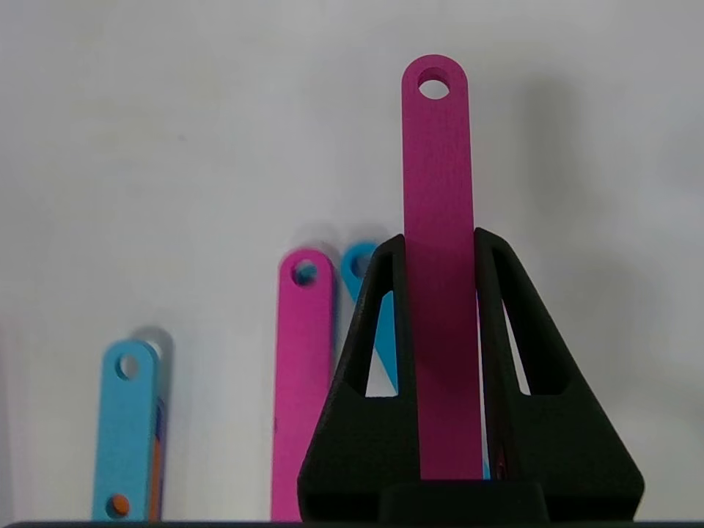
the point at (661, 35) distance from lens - 6in.
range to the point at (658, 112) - 6in.
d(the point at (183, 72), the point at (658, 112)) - 7in.
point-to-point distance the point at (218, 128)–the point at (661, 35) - 7in.
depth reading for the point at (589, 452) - 3in.
